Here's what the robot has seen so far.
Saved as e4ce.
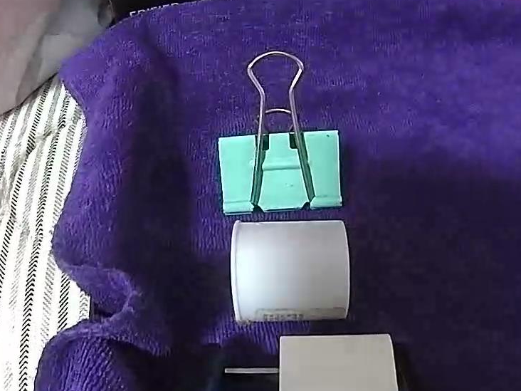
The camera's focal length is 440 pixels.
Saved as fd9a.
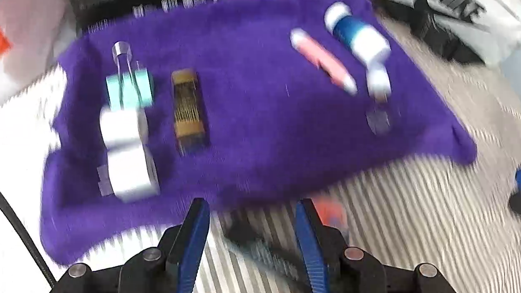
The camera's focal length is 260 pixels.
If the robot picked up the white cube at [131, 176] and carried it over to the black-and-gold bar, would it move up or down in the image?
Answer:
up
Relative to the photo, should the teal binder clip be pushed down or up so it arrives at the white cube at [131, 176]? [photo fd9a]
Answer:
down
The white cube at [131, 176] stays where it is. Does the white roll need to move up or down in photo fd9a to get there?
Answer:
down
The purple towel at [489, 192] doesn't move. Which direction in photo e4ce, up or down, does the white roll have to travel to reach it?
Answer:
up
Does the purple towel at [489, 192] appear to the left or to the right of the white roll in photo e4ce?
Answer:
right
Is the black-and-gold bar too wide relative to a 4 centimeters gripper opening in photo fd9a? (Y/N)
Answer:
N
